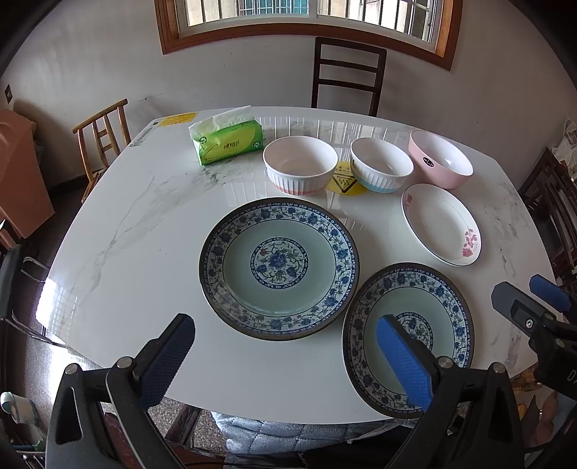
Give the depth of the point at x=392, y=231 relative to the camera. (Unit: inches) Leave out the unit.
12.4
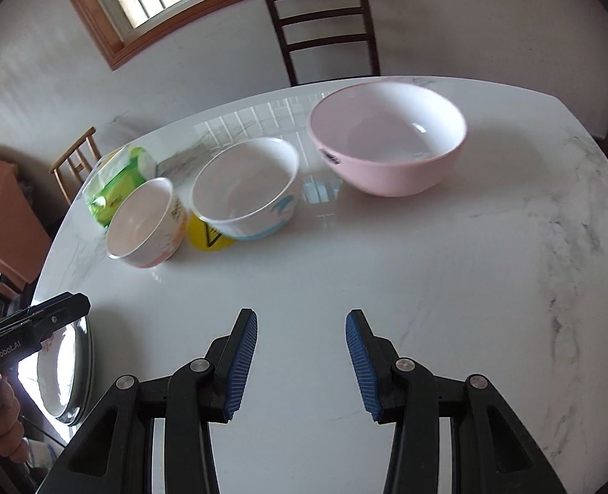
Give the depth of the point at x=411, y=286 relative to the camera. (Unit: inches) Leave out the unit.
8.1
